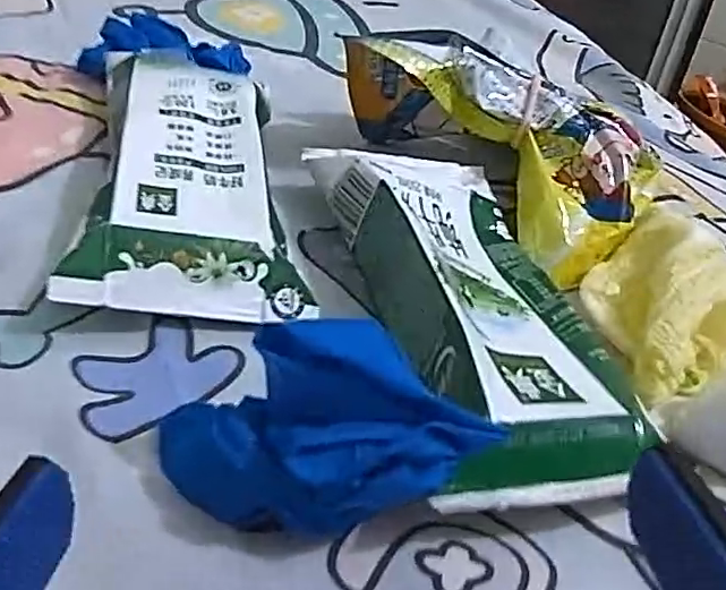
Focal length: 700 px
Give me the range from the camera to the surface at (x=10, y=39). 360 mm
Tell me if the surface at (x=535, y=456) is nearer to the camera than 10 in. yes
